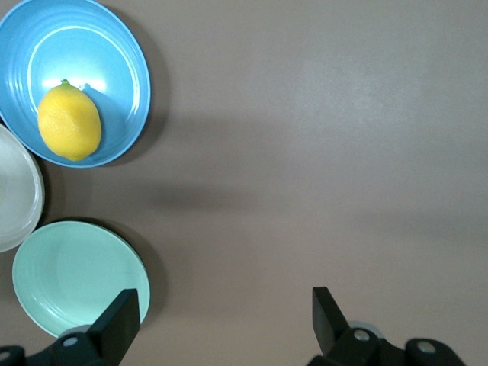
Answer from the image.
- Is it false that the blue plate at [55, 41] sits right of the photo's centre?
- Yes
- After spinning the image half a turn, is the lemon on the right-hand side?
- Yes
